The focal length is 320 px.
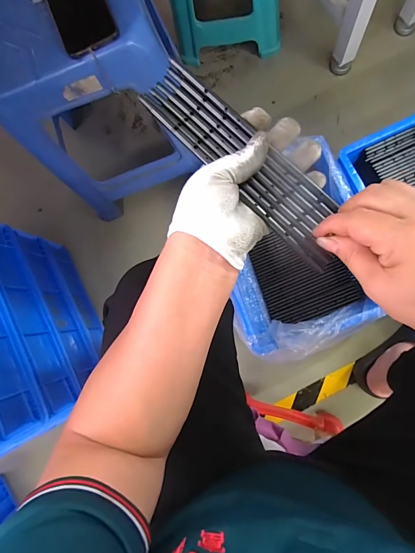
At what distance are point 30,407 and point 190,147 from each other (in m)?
0.463

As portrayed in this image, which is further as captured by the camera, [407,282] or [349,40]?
[349,40]

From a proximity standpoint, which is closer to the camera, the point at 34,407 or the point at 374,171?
the point at 34,407

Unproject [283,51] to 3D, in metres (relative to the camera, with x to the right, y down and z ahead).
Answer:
(0.211, -0.623, 0.851)

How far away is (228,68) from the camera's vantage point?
33.79 inches

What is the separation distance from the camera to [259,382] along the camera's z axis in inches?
29.45

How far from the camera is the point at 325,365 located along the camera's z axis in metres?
0.744

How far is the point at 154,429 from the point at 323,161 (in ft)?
2.077

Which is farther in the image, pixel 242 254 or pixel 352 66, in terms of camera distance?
pixel 352 66

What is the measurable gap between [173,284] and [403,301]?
0.548 feet

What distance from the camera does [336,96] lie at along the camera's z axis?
0.816 meters

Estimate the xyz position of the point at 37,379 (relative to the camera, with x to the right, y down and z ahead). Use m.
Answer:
(-0.276, 0.167, 0.551)

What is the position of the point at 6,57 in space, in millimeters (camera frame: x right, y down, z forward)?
(-281, -307, 453)

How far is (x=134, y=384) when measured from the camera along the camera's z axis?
270mm

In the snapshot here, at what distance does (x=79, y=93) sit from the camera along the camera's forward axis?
47.5 centimetres

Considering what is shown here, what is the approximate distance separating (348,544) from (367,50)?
100.9 centimetres

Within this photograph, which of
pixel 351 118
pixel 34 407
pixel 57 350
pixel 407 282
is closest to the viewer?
pixel 407 282

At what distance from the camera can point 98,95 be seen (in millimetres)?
490

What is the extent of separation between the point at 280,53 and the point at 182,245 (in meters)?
0.871

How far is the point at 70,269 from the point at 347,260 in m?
0.742

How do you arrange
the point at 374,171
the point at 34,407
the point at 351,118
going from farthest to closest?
the point at 351,118, the point at 374,171, the point at 34,407

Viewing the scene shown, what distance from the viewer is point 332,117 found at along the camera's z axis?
794 millimetres

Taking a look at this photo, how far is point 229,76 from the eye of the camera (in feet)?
2.803
